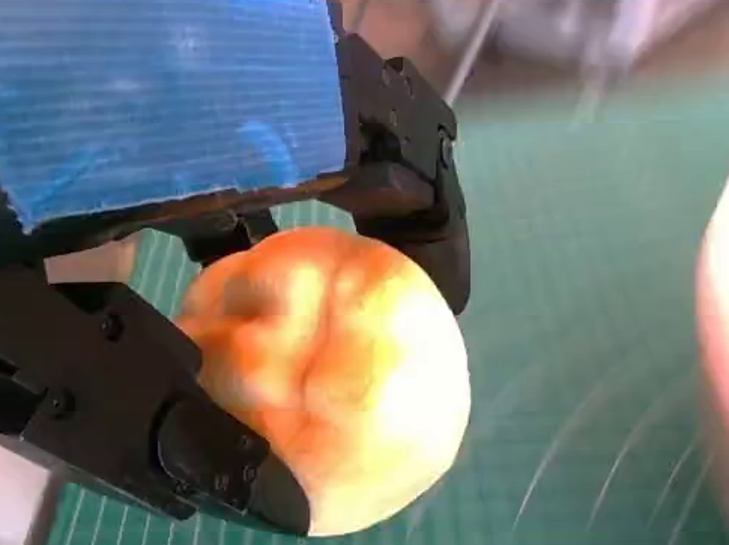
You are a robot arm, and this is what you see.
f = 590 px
For the log: distance between the surface at (583, 533) and the surface at (699, 171)?
Answer:
The distance is about 19.0 cm.
For the log: distance between the surface at (651, 254) and the surface at (9, 503)?
Answer:
The distance is about 28.5 cm.
For the log: distance between the surface at (671, 439) and the surface at (559, 134)?
Answer:
The distance is about 17.6 cm.
Along the viewing direction, how far away is the surface at (671, 439)?
Answer:
The surface at (671, 439) sits about 20.8 cm away.
I want to know how far the surface at (9, 503) is from the camera.
Answer:
It's roughly 22.3 cm from the lens.
What's nearer the camera in this picture, the surface at (651, 254) or the surface at (462, 177)?
Answer:
the surface at (651, 254)
The surface at (559, 134) — depth?
Answer:
About 32.4 cm from the camera.
